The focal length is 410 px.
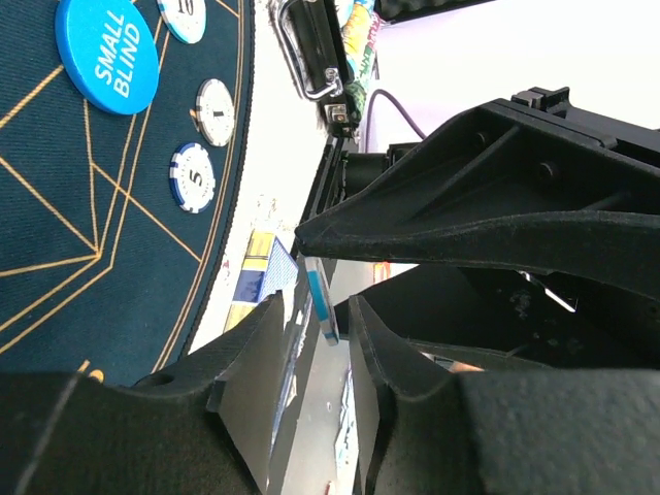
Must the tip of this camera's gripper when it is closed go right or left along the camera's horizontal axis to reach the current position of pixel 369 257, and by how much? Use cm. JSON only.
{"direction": "right", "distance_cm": 1.8}

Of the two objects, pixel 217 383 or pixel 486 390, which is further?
pixel 217 383

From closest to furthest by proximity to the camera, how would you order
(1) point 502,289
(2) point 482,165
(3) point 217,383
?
(3) point 217,383
(2) point 482,165
(1) point 502,289

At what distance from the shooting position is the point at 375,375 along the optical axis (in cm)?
7.5

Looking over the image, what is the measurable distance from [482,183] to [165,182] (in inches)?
6.32

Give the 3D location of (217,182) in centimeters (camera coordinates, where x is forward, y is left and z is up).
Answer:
(26.2, 7.6, 4.6)

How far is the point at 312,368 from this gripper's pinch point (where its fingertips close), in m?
0.371

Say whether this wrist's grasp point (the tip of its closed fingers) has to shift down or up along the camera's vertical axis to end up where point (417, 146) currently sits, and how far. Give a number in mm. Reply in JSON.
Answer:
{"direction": "up", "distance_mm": 57}

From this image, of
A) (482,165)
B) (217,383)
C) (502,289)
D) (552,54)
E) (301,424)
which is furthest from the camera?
(552,54)

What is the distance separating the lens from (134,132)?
190mm

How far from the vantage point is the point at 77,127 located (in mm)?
160

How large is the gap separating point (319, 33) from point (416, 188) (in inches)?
11.66

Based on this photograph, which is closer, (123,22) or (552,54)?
(123,22)

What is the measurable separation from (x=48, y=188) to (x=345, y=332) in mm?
124

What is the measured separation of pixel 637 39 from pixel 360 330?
76.4 cm

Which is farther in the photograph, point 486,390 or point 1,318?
point 1,318

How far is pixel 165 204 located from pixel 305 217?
25.2 centimetres

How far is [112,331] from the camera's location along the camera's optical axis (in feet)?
0.606

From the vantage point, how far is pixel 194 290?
0.803 ft

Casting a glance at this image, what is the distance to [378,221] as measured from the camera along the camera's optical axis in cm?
13.2

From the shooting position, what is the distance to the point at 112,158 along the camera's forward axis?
0.585 ft

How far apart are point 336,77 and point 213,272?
0.254 m

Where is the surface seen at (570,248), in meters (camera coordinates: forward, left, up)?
(0.097, -0.058, 0.001)

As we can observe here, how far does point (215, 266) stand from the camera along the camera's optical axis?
0.873 ft

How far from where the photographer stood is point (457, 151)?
0.477 feet

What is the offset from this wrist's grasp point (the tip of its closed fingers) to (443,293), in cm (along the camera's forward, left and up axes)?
(0.8, -5.0, 0.3)

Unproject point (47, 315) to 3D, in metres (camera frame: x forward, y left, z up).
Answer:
(0.153, 0.109, -0.024)
